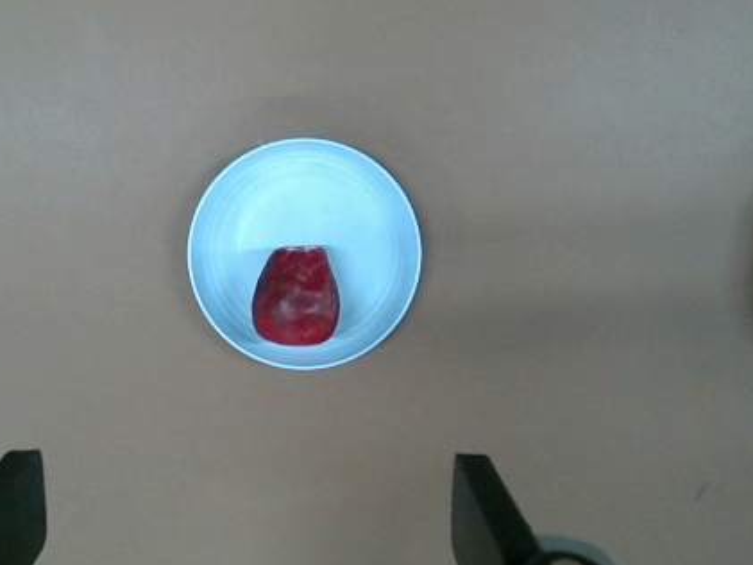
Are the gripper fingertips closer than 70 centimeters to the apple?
yes

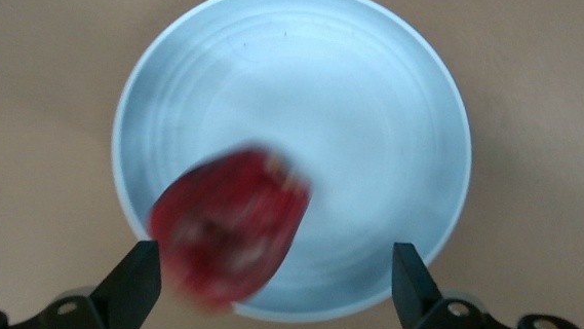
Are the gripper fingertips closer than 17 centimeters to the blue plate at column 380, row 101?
yes

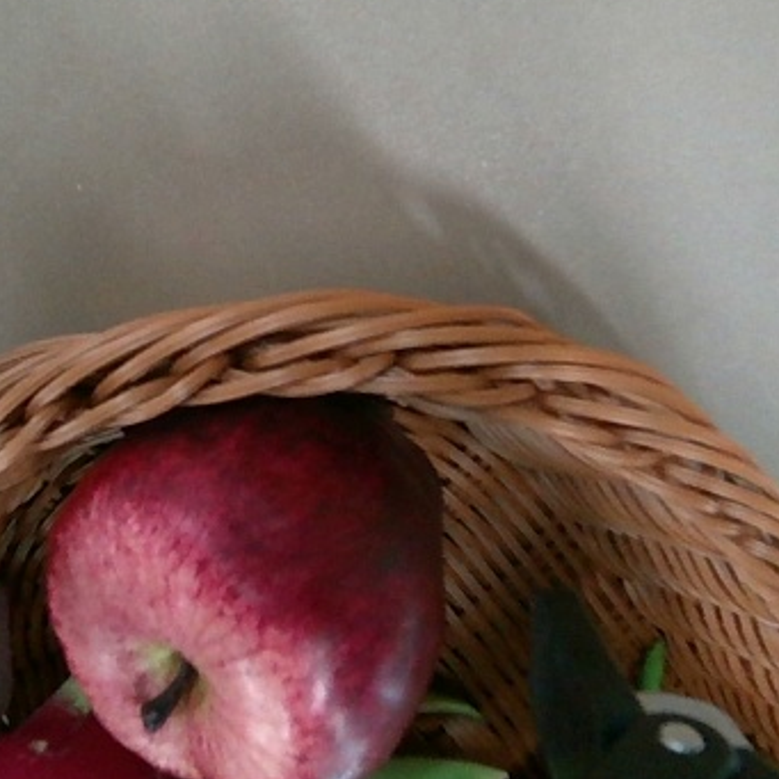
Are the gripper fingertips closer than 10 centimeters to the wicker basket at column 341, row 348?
yes

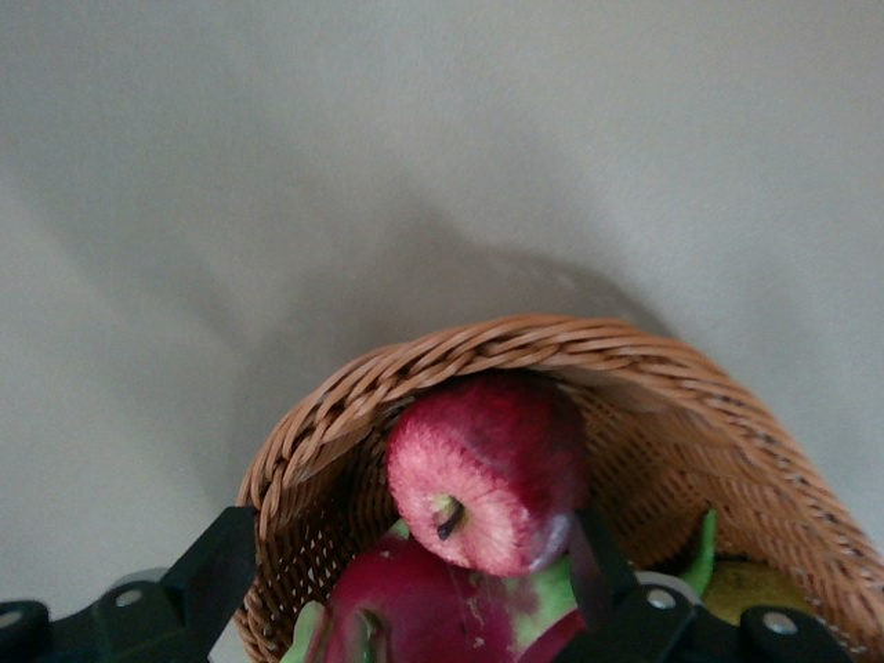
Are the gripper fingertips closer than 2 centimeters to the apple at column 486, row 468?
no

